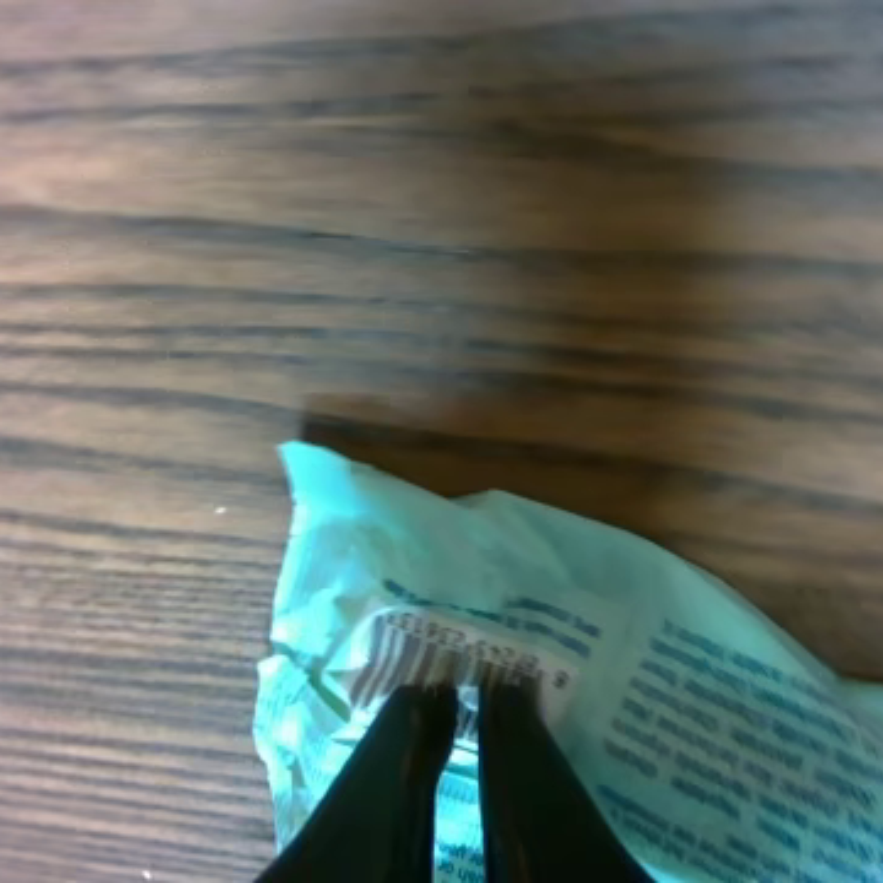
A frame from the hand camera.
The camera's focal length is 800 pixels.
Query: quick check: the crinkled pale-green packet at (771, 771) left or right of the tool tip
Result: right
